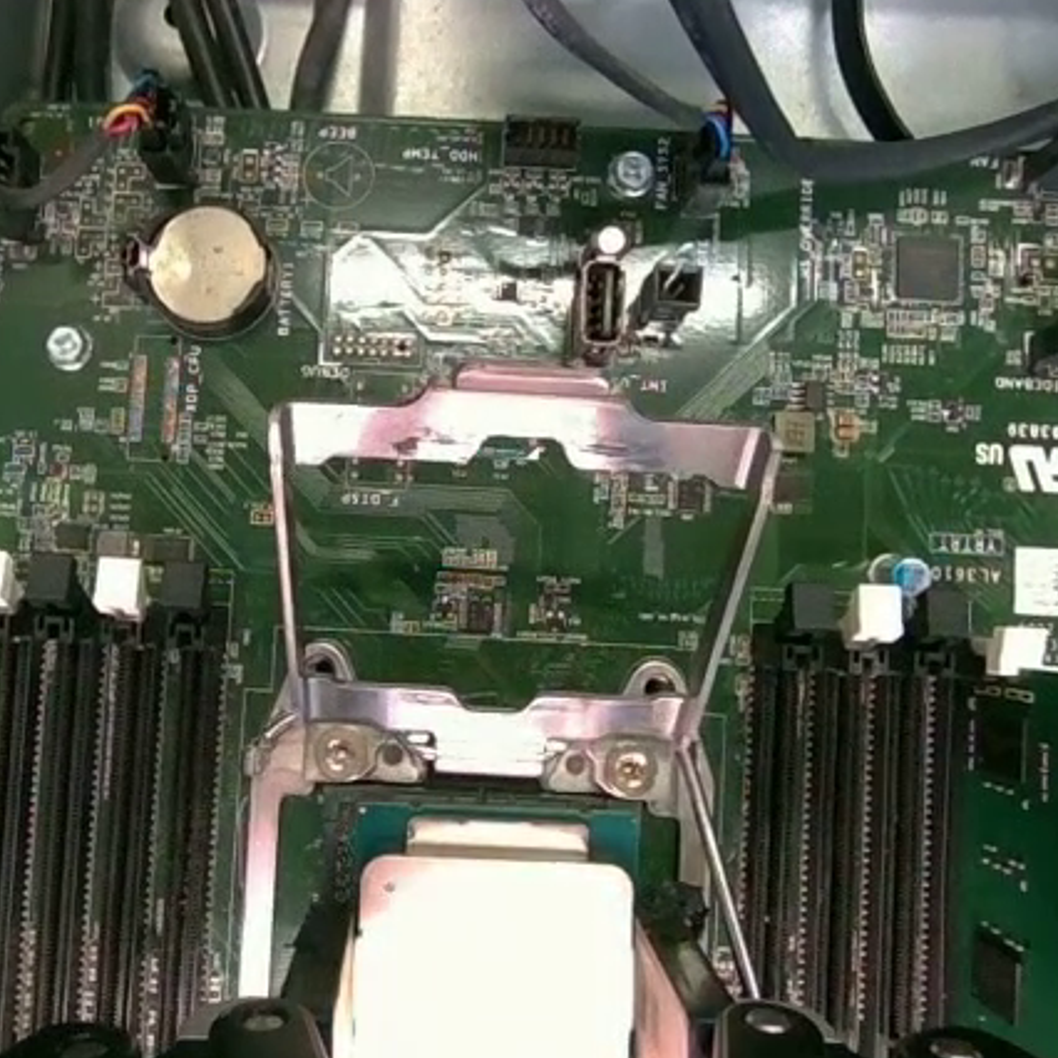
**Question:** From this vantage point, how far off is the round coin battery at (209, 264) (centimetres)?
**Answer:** 16.3 cm.

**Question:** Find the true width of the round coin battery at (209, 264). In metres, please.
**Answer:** Close to 0.021 m.

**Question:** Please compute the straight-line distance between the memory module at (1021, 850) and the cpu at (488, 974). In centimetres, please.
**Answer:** The distance is about 8.0 cm.

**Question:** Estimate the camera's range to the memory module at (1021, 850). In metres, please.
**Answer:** About 0.141 m.

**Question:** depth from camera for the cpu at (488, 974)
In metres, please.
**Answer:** Roughly 0.150 m from the viewpoint.

